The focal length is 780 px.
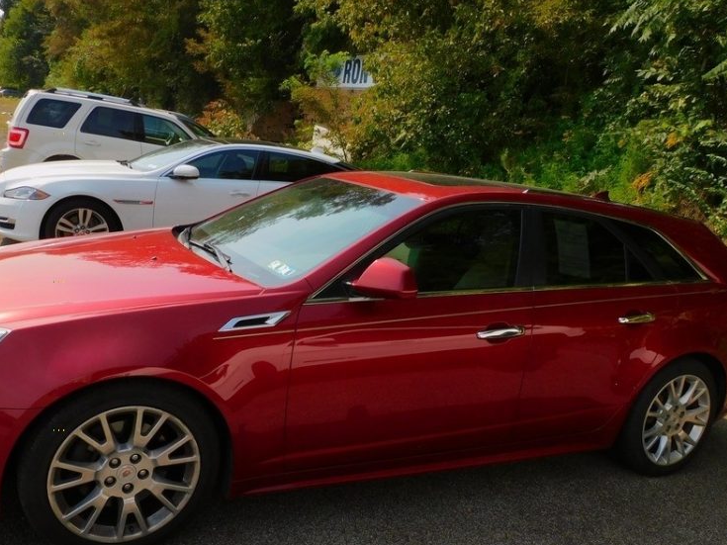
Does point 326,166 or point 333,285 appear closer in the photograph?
point 333,285

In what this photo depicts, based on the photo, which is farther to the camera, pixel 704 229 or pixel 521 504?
pixel 704 229

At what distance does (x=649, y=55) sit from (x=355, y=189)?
9.01 metres

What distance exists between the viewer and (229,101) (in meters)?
23.5

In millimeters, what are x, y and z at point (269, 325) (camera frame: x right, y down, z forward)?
(-393, 223, 3249)

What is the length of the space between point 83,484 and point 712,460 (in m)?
3.77

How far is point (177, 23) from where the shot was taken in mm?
25541

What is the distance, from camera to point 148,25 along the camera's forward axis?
2587 centimetres

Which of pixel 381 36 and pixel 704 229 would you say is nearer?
pixel 704 229

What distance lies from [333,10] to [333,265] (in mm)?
18623

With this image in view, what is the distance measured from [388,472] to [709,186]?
25.6 ft

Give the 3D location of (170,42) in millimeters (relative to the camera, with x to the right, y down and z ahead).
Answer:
(-6423, -7666, 25969)

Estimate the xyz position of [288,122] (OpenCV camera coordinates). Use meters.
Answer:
(-2.17, -4.32, 22.52)

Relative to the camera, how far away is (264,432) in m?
3.27

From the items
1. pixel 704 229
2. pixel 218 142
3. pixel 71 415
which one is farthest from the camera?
pixel 218 142

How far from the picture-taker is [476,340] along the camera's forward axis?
372 centimetres

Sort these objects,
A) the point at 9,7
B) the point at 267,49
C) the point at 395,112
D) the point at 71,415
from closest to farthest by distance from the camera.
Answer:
the point at 71,415
the point at 395,112
the point at 267,49
the point at 9,7

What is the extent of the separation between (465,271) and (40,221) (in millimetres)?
5343

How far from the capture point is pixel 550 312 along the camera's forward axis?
3950 mm

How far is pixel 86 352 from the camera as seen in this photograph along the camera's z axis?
289cm

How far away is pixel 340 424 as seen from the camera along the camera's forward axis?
11.3 ft

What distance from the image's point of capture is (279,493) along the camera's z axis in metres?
3.77

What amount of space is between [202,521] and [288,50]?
21.1 m
